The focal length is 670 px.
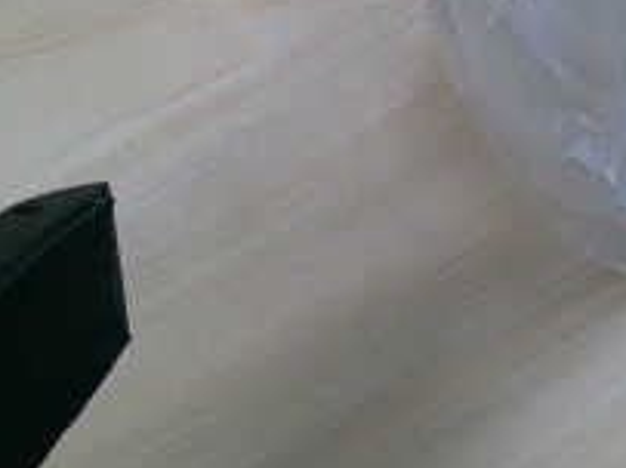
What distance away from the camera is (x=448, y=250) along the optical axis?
0.543 feet

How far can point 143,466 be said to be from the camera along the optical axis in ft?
0.519

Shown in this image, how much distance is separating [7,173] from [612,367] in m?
0.157

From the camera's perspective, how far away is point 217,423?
159mm

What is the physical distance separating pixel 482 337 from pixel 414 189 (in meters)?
0.041

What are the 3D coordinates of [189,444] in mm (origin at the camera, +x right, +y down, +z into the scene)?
(-27, 48, 159)

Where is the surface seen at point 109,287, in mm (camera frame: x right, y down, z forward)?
(-27, 7, 95)

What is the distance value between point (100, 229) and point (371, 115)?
0.098 metres

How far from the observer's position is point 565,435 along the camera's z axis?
154 mm

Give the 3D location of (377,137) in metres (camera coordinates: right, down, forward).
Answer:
(0.017, -0.025, 0.173)

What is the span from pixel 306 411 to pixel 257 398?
0.012 meters

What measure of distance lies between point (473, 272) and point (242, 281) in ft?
0.187

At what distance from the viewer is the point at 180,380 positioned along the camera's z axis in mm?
162

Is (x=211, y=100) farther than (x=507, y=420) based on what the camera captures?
Yes

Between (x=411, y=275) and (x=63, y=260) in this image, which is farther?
(x=411, y=275)

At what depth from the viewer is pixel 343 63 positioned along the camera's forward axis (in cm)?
17.8

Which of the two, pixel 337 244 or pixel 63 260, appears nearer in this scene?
pixel 63 260

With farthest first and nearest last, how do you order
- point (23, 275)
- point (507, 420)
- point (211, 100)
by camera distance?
1. point (211, 100)
2. point (507, 420)
3. point (23, 275)

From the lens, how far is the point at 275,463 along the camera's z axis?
0.157m

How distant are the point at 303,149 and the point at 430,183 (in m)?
0.034

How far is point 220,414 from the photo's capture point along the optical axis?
160 mm

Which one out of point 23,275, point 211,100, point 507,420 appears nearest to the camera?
point 23,275

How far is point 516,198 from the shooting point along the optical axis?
16.8 centimetres
